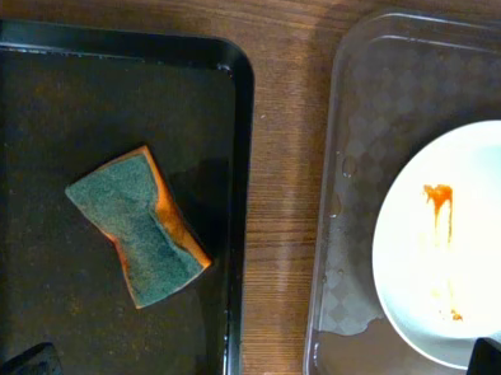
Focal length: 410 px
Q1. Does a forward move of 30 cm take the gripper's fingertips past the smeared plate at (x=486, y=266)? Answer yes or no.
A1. Yes.

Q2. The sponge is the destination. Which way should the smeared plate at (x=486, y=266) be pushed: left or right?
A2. left

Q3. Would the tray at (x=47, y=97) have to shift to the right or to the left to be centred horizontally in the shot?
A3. right

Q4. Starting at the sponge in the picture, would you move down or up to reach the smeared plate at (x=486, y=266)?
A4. down

